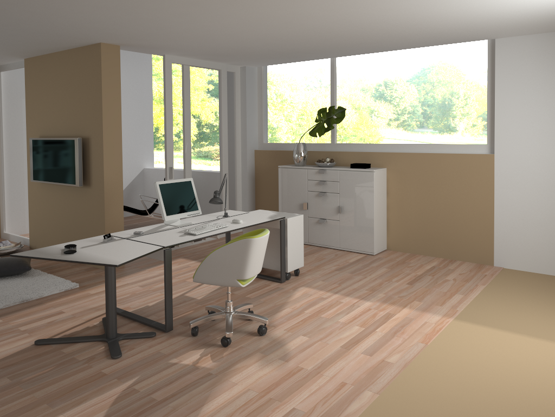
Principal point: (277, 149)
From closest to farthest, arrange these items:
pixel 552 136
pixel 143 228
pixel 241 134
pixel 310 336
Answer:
pixel 310 336 < pixel 143 228 < pixel 552 136 < pixel 241 134

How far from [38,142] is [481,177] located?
18.1ft

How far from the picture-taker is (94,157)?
18.4 ft

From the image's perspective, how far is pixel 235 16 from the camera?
4.28m

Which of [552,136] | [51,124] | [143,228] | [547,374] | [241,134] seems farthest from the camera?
[241,134]

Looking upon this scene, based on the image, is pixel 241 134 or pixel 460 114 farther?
pixel 241 134

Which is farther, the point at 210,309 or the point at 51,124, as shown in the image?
the point at 51,124

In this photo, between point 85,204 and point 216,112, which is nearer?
point 85,204

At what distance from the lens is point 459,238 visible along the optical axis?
5.79 m

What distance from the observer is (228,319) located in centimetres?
366

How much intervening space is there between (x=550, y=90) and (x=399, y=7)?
2.28 m

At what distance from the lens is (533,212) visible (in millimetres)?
5295

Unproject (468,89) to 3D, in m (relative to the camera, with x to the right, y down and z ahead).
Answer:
(2.31, -0.73, 5.77)

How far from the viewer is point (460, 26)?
4.82 m

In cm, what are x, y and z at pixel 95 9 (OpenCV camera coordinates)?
(-153, -117, 401)

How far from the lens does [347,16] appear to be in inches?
171

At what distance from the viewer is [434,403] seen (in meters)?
2.77

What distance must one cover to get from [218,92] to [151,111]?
9.56ft

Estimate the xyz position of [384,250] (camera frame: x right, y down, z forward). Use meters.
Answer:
(1.42, 1.34, 6.34)

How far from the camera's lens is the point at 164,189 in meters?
4.56

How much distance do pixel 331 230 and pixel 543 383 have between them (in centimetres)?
360

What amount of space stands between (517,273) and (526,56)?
241 centimetres

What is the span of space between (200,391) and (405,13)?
341cm
